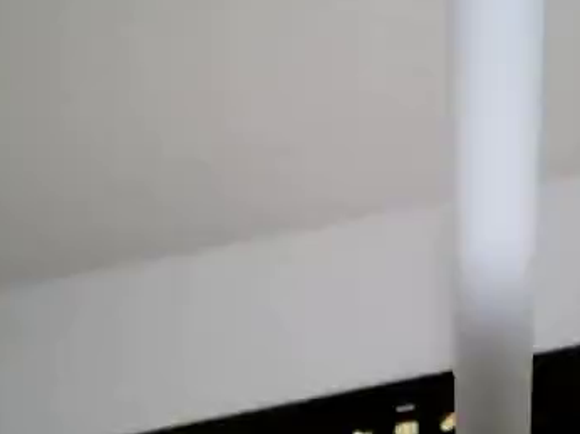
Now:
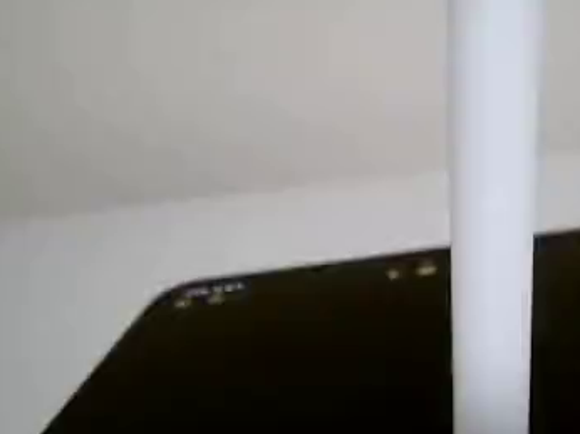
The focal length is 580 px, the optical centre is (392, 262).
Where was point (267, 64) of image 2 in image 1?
[188, 103]
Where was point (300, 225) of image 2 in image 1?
[249, 316]
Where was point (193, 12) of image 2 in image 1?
[83, 46]
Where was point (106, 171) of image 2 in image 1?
[10, 247]
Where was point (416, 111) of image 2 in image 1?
[385, 146]
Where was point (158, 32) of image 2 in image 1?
[42, 75]
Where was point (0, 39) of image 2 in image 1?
out of view
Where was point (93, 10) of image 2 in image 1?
out of view
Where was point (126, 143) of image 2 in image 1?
[28, 212]
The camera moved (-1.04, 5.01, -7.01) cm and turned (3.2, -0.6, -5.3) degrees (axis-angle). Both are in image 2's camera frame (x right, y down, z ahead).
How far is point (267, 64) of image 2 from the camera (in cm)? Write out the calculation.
Match in image 1: (188, 103)
Lens distortion: small
With the camera's turn undone = (188, 103) rotated by (-3.2, 0.6, 5.3) degrees = (211, 120)
Shift in x = 211 − 267 = -56 px
Pixels from centre = 211 − 392 = -181 px
Depth = (focal length × move right − pixels from centre × move ahead) ÷ shift = (580 × (-1.04) − (-181) × (-7.01)) ÷ (-56) = (-603.2 − 1268.81) ÷ (-56) = -1872.01 ÷ (-56) = 33.4 cm
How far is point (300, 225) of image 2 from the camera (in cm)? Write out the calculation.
Match in image 1: (249, 316)
Lens distortion: small
With the camera's turn undone = (249, 316) rotated by (-3.2, 0.6, 5.3) degrees = (249, 335)
Shift in y = 335 − 225 = 110 px
Pixels from centre = 335 − 262 = 73 px
Depth = (focal length × move down − pixels from centre × move ahead) ÷ shift = (580 × 5.01 − 73 × (-7.01)) ÷ 110 = (2905.8 − (-511.73)) ÷ 110 = 3417.53 ÷ 110 = 31.1 cm
